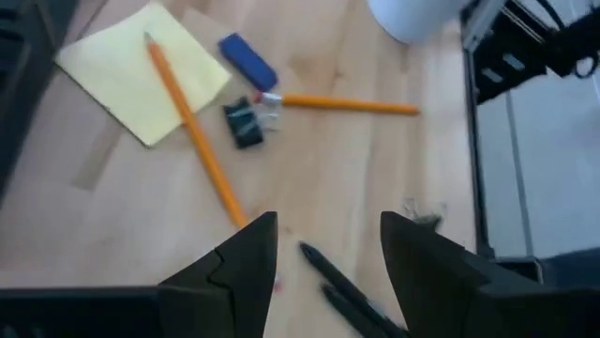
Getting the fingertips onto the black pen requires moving 1.7 cm right, 8.9 cm down and 7.3 cm forward.
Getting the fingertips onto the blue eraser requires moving 5.2 cm left, 5.5 cm up and 14.9 cm forward.
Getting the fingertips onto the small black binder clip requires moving 5.0 cm left, 1.5 cm up and 11.1 cm forward.
